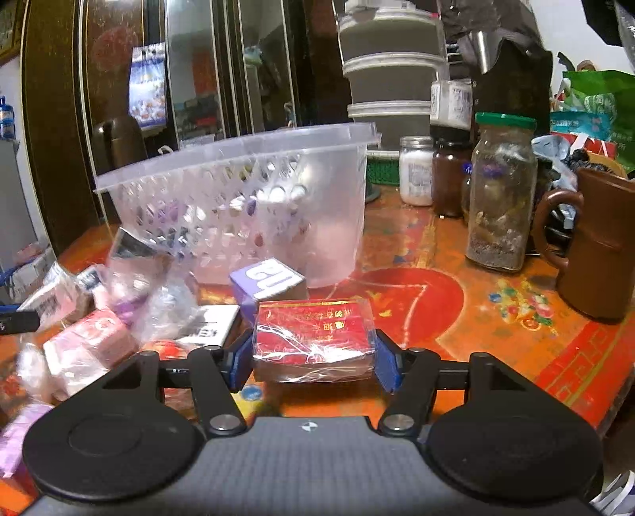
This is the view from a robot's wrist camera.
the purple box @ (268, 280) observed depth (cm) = 20
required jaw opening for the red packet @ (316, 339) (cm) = 5
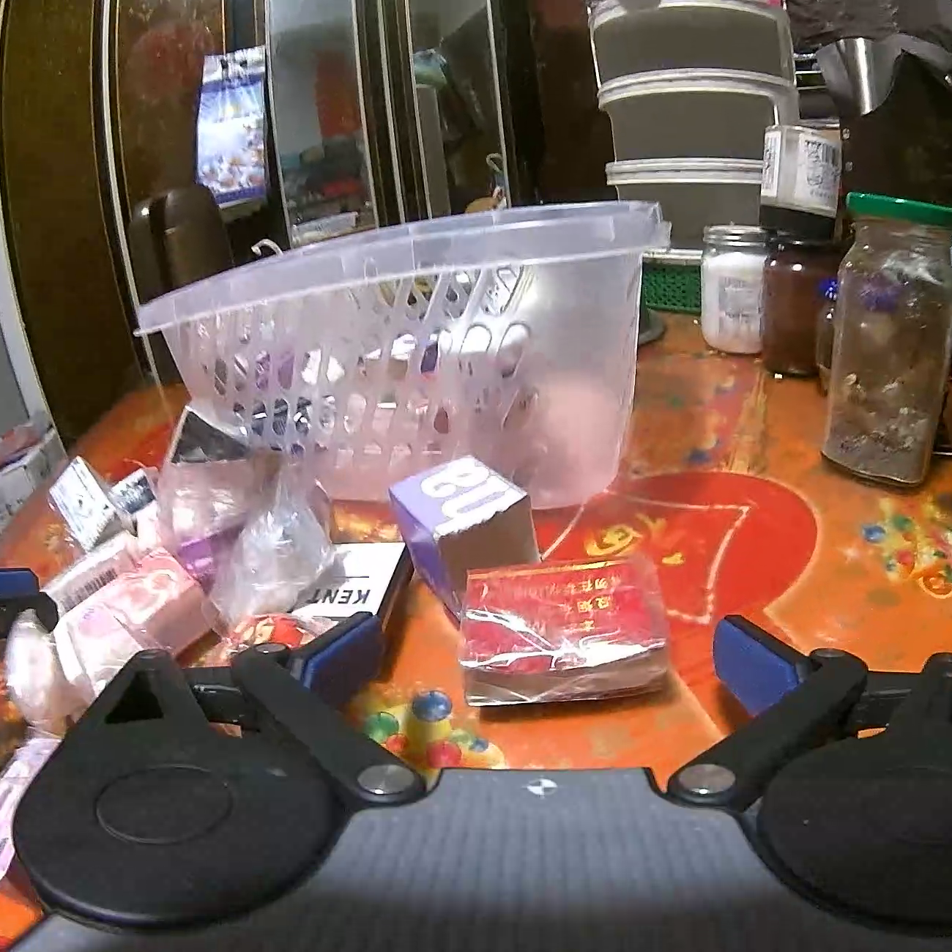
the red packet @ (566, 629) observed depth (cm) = 16
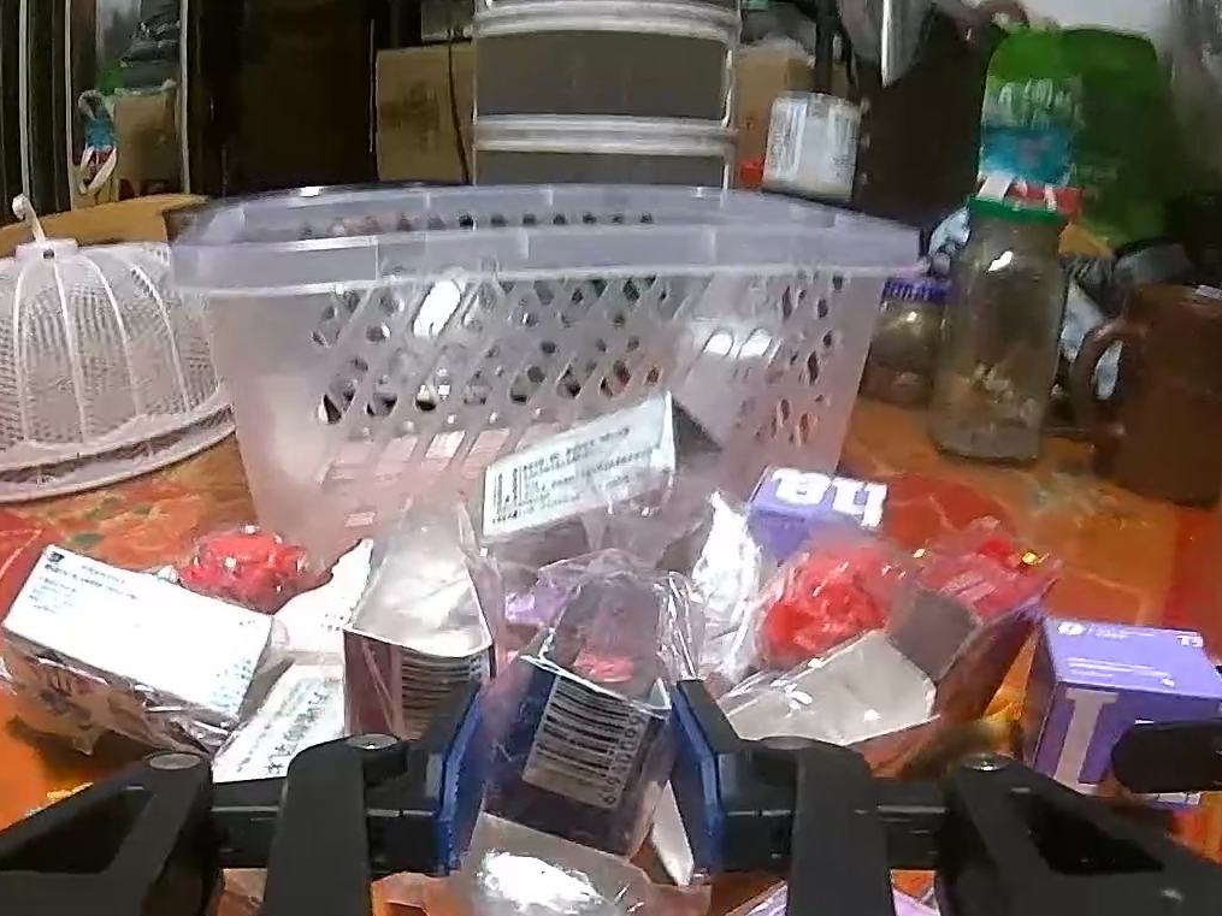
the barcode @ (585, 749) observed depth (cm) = 13
